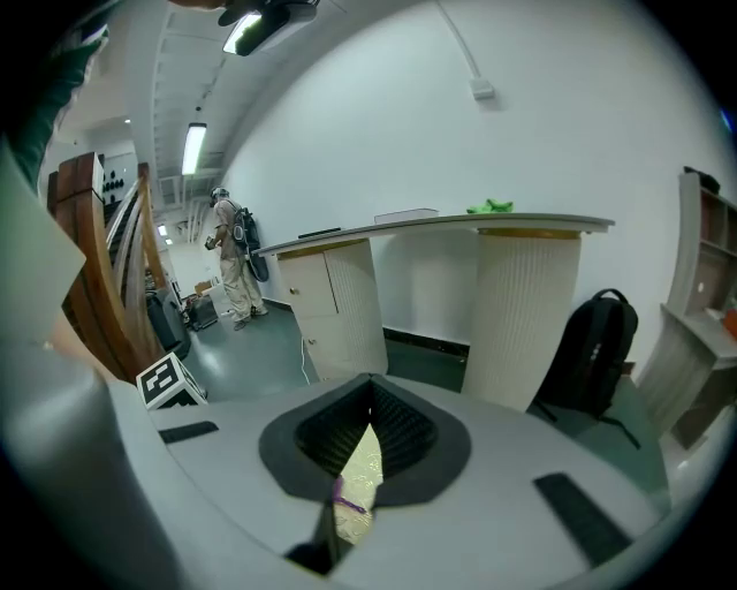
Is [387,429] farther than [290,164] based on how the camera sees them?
No

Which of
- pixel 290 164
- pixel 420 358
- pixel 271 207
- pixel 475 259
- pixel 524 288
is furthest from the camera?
pixel 271 207

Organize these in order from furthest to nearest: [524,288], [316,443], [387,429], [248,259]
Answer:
[248,259], [524,288], [387,429], [316,443]

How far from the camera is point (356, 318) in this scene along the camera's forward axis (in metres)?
0.656

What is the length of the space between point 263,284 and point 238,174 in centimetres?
153.6

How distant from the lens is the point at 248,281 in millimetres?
1872

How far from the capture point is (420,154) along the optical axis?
0.657 metres

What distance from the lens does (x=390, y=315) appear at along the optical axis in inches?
43.66

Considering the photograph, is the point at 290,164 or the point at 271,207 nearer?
the point at 290,164

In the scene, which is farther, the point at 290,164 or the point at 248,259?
the point at 248,259

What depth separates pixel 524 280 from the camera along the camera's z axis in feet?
0.990

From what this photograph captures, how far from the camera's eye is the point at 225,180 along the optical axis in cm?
206.0

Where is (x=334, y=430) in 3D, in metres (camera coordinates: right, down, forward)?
(-0.017, 0.068, 0.072)

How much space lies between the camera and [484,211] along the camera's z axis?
1.247ft

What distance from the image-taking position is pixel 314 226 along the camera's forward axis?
1.214 meters

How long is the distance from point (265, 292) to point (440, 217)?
8.244 ft

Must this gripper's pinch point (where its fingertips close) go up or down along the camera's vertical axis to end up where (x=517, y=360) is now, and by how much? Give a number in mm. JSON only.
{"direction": "down", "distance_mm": 126}

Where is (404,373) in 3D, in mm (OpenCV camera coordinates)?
(191, 435, 883)

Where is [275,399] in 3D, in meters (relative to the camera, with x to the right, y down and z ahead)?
(-0.045, 0.051, 0.071)

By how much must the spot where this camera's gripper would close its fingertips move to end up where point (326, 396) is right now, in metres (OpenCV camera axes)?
(-0.014, -0.002, -0.029)

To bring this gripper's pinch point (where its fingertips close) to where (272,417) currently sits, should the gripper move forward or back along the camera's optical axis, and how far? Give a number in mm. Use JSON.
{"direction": "back", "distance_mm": 49}

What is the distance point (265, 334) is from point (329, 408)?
5.828ft

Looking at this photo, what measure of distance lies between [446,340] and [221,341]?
209.1cm

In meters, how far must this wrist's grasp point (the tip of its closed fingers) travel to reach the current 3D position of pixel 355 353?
0.624

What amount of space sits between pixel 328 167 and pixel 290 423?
1262mm

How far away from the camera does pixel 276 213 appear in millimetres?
1452

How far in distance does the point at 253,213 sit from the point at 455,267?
218.9 centimetres
